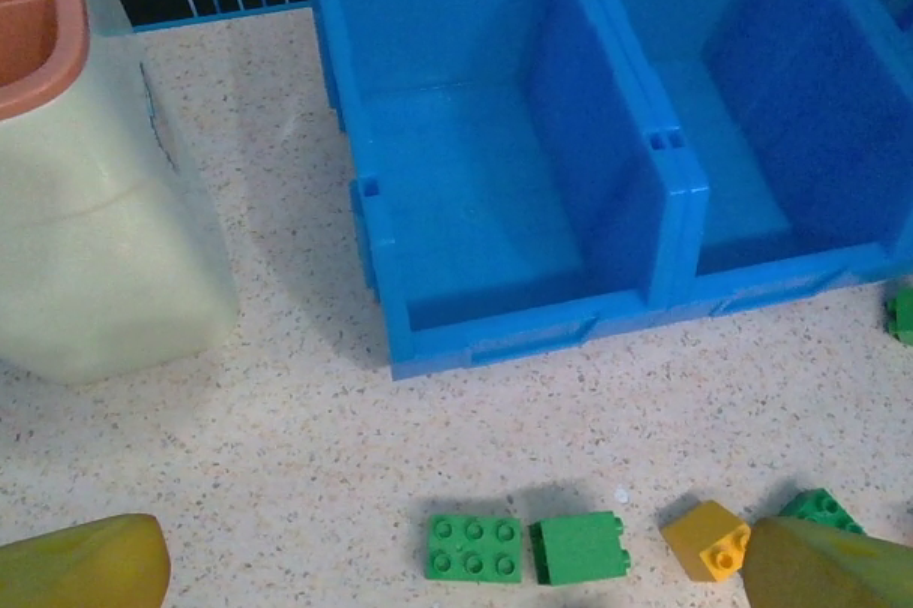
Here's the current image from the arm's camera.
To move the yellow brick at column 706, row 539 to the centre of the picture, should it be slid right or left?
Left.

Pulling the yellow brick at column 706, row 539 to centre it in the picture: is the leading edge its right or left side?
Left.

